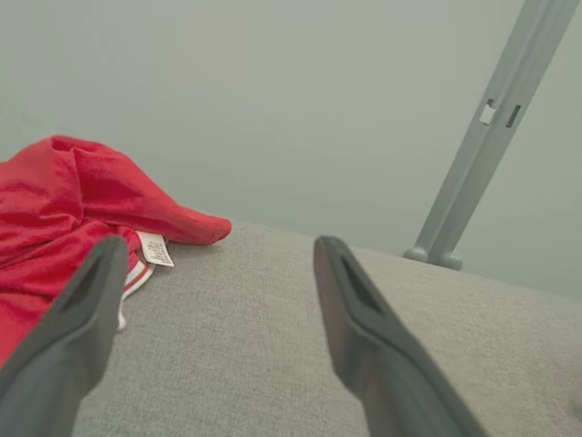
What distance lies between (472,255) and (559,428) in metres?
0.573

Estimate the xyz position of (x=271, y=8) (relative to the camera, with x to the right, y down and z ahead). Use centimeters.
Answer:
(-2.8, -30.0, 67.6)

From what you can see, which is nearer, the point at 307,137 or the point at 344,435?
the point at 344,435

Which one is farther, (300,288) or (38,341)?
(300,288)

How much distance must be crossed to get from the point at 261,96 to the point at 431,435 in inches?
27.54

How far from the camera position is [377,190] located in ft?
2.652

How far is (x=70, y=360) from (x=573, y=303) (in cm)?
57.1

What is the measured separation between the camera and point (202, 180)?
2.568 ft

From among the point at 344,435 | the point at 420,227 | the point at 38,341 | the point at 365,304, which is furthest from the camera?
the point at 420,227

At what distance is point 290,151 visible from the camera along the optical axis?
77.0 centimetres

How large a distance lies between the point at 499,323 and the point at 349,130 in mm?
412

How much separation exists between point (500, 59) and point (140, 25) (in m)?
0.524

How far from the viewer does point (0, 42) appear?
66.3cm

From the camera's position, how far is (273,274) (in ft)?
1.281

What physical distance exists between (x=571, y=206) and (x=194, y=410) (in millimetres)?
783

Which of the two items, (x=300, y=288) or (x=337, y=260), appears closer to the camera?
(x=337, y=260)

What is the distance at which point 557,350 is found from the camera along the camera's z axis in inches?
16.25

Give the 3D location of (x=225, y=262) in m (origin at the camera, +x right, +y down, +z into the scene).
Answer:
(-0.055, 0.037, 0.386)

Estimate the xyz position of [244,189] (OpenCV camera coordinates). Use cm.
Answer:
(-8.0, -4.9, 79.5)

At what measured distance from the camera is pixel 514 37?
717 millimetres

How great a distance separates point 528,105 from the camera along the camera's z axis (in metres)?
0.765

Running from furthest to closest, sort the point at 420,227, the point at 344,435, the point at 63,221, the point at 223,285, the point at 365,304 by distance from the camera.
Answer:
the point at 420,227
the point at 223,285
the point at 63,221
the point at 344,435
the point at 365,304

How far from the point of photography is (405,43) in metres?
0.710
